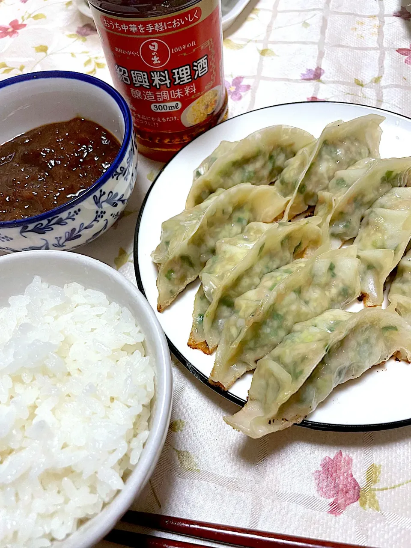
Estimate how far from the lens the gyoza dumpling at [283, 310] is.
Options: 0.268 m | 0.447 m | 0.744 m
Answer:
0.268 m
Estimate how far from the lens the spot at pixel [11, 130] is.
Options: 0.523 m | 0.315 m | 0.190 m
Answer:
0.315 m
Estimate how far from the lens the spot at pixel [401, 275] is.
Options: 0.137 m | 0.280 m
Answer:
0.280 m
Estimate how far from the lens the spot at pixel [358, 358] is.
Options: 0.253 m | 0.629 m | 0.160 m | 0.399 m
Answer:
0.253 m
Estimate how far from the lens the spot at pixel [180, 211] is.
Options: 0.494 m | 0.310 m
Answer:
0.310 m
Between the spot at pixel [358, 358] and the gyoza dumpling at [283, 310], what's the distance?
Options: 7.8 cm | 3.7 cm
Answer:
3.7 cm
